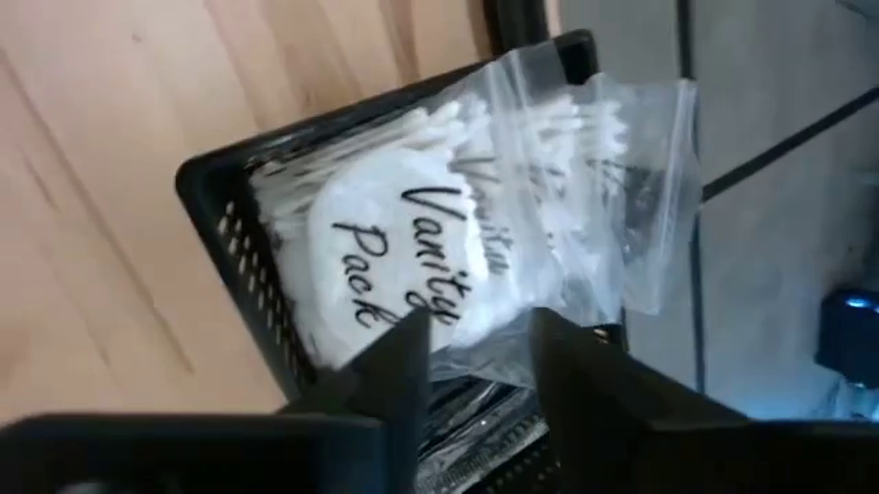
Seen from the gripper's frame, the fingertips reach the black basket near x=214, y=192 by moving 7.2 cm left, 2.7 cm up and 2.3 cm forward.
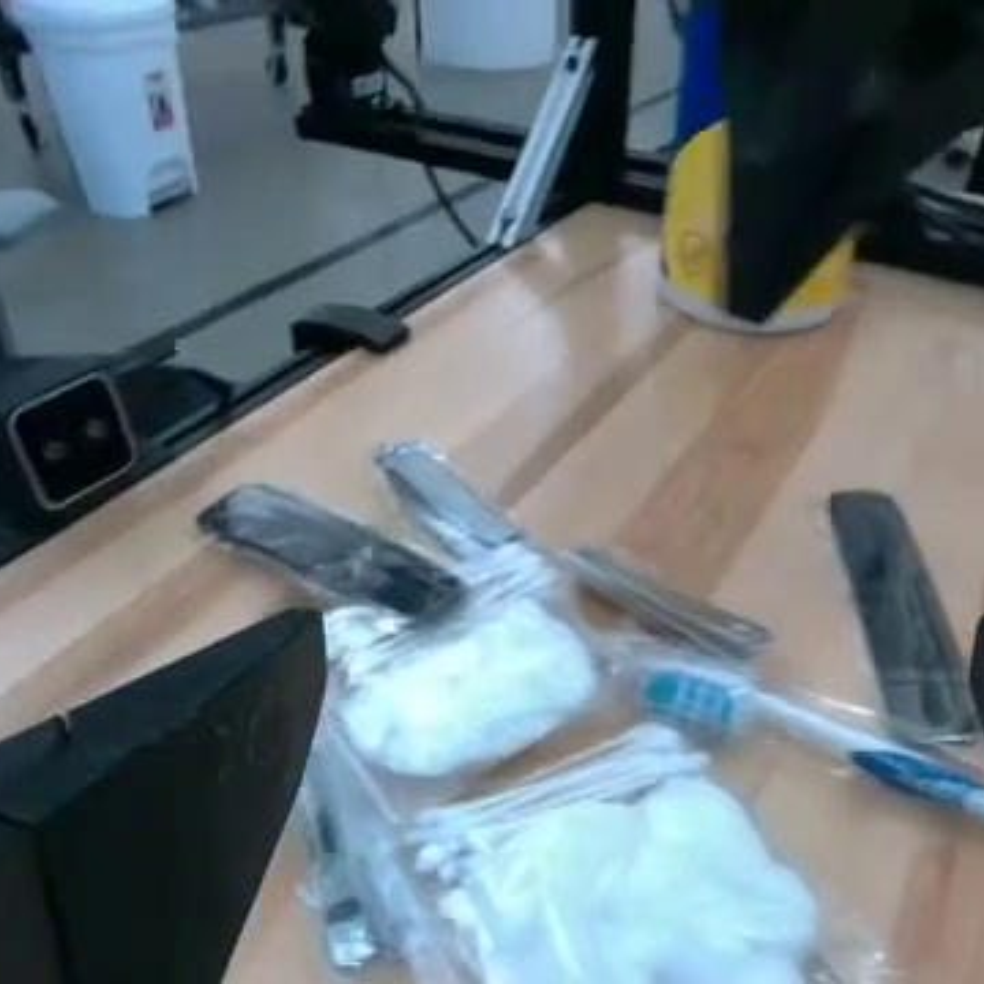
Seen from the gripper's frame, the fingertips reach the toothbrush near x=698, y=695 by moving 2.9 cm right, 9.8 cm down and 13.9 cm forward.
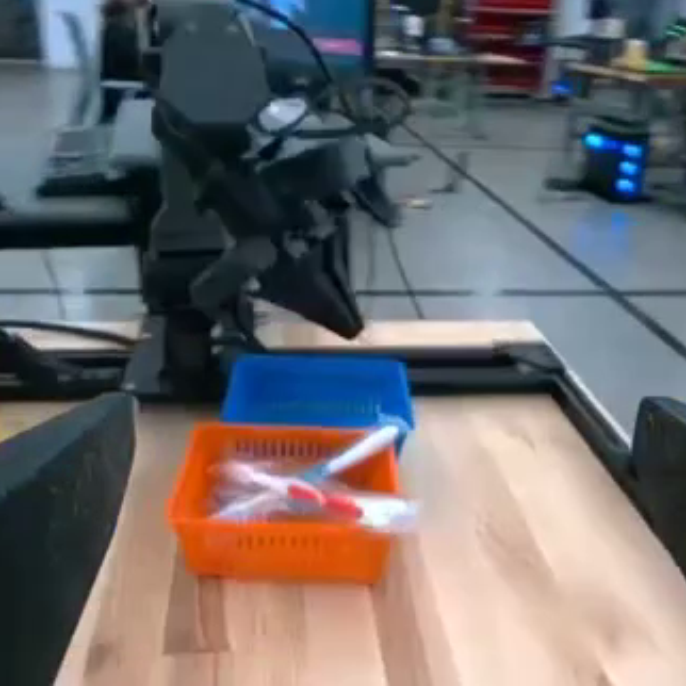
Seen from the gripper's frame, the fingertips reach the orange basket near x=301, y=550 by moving 2.4 cm left, 25.0 cm down and 26.7 cm forward.
